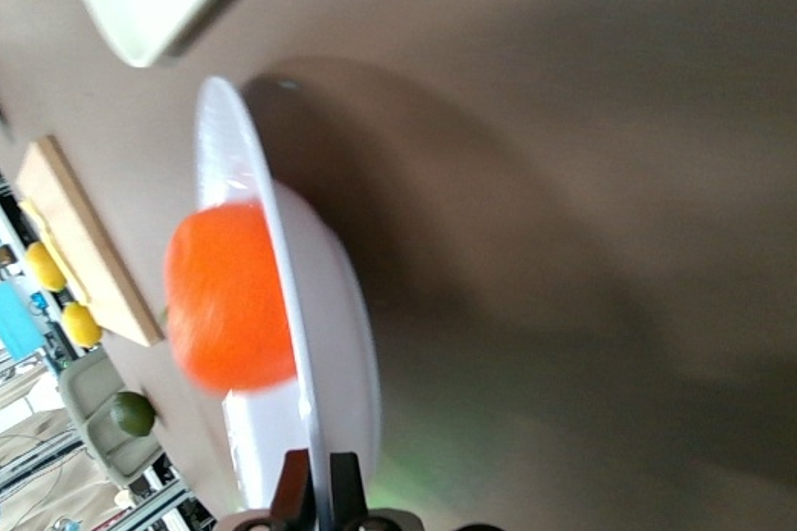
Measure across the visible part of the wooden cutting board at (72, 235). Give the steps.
Real size ≈ 24.0 cm
Edge pixels: (26, 152), (130, 339)
Size in pixels = sqrt((130 - 26)^2 + (339 - 152)^2) = 214 px
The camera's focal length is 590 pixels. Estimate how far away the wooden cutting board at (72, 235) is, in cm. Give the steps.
Distance from the camera = focal length * real size / size in pixels = 590 * 24.0 / 214 = 66.2 cm
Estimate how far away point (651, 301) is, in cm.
14.1
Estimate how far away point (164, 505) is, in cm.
136.0
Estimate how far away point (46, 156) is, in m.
0.58
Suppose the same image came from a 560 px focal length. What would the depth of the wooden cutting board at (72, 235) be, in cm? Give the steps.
Distance from the camera = focal length * real size / size in pixels = 560 * 24.0 / 214 = 62.8 cm
